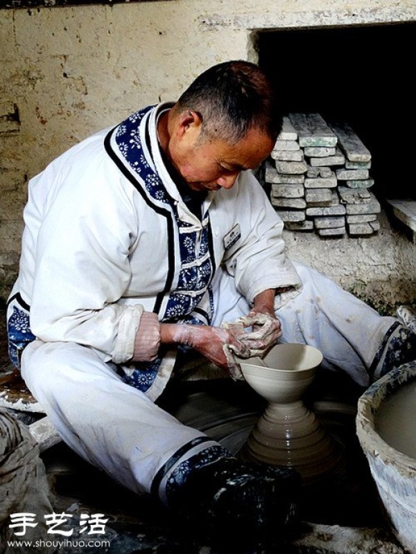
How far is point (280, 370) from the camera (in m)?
2.734
